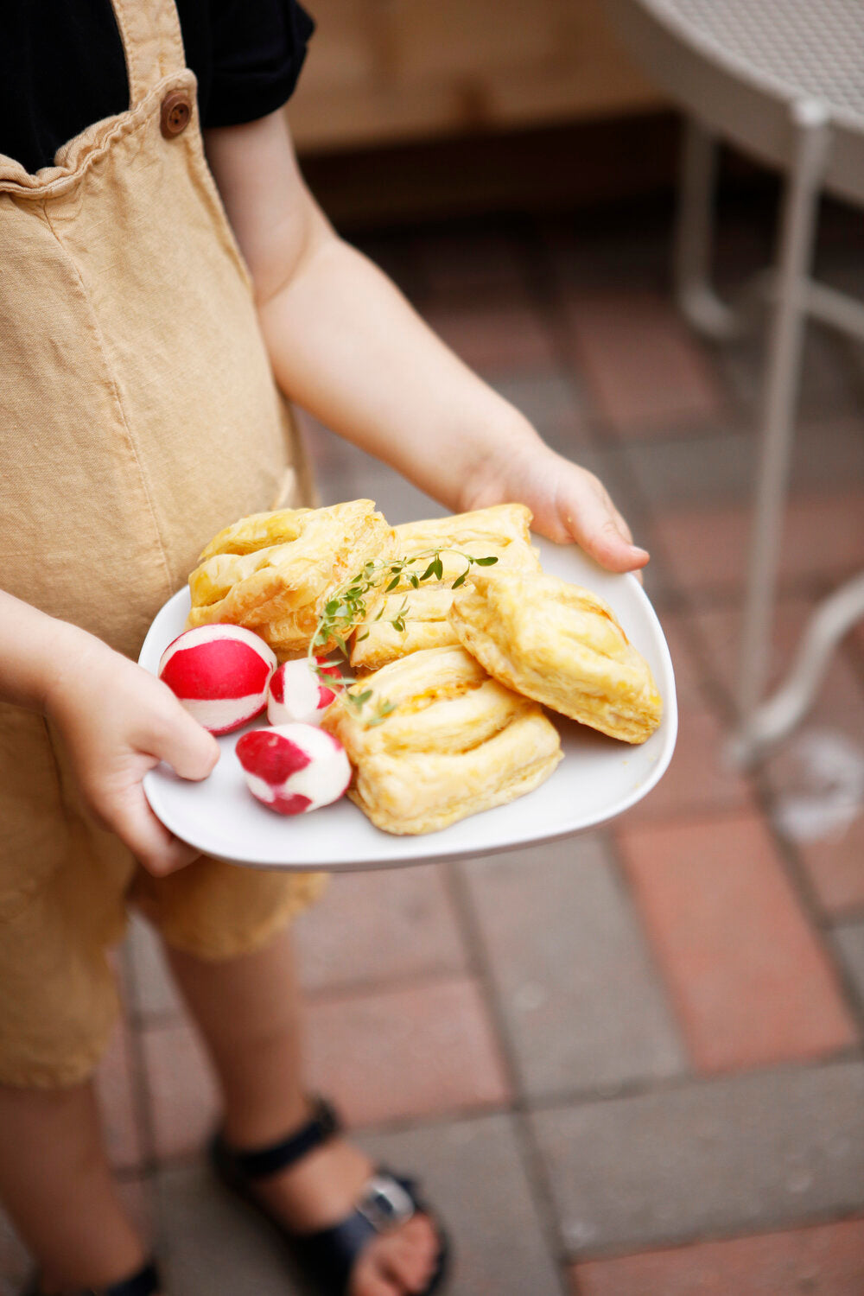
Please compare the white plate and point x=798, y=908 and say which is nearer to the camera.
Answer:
white plate
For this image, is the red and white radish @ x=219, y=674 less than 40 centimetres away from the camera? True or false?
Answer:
false
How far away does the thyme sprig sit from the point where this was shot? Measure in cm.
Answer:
79.1
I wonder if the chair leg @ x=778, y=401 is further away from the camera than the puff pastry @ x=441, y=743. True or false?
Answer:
true
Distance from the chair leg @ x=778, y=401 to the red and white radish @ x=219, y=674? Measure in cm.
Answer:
64.4
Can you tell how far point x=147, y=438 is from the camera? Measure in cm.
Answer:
81.7
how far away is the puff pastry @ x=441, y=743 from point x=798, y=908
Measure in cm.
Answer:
65.6
